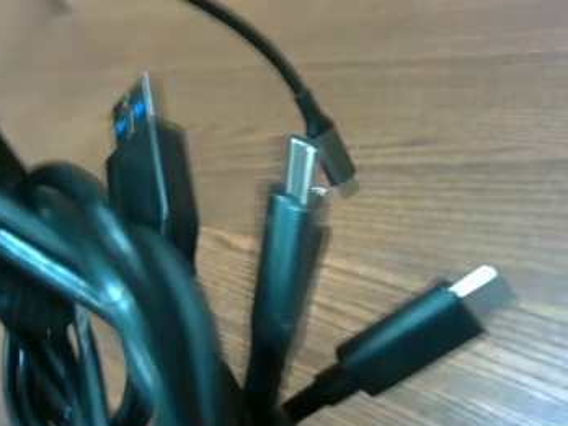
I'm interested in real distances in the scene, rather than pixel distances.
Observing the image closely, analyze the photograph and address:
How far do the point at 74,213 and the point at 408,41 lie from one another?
48.3 centimetres

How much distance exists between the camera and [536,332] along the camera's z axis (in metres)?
0.315

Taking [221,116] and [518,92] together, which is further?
[221,116]

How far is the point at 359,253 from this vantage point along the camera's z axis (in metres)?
0.399

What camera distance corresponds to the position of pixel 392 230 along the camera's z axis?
39.8cm

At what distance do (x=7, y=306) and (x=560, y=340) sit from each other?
0.966 ft

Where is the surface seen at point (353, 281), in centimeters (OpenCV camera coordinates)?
(5.0, 5.0, 38.6)

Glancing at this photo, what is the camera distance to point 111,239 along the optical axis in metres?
0.084

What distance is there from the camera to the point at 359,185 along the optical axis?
437 mm

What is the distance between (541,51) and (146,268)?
0.447 meters

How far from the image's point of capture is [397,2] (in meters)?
0.562

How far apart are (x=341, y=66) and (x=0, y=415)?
0.464 metres

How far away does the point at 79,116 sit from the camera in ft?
2.395

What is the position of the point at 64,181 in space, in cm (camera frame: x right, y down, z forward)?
(-4.0, -0.6, 9.5)

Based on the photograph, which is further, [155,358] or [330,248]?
[330,248]

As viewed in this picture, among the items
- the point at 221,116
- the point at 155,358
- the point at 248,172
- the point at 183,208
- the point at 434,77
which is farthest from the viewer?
the point at 221,116

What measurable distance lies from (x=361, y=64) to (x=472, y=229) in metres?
0.228

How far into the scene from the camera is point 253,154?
51.9 cm

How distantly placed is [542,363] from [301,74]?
14.56 inches

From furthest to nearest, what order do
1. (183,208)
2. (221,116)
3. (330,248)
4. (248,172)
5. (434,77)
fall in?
(221,116) > (248,172) > (434,77) > (330,248) > (183,208)

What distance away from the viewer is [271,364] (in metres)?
0.090

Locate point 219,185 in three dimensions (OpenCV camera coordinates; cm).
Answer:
(-6.3, -2.7, 51.4)

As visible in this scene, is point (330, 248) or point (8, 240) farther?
point (330, 248)
